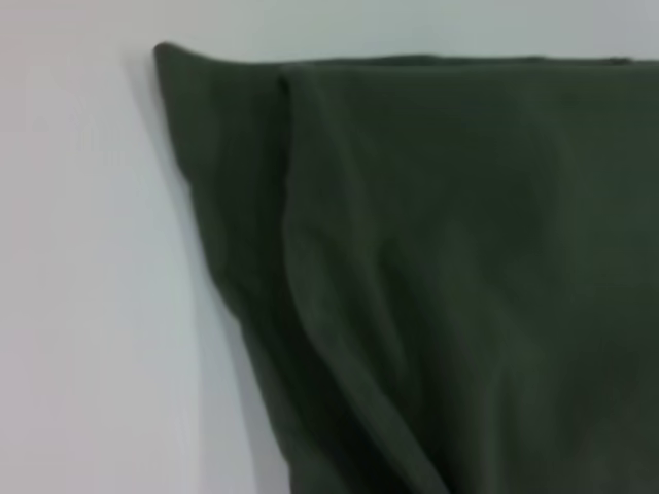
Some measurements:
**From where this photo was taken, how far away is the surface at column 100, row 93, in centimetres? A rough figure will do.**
25cm

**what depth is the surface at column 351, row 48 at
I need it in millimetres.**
309mm

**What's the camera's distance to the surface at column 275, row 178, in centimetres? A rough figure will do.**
26cm

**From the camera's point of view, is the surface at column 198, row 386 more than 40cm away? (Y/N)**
N

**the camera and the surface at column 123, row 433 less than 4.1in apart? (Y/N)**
N

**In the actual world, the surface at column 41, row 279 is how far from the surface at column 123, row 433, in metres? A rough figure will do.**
0.06m

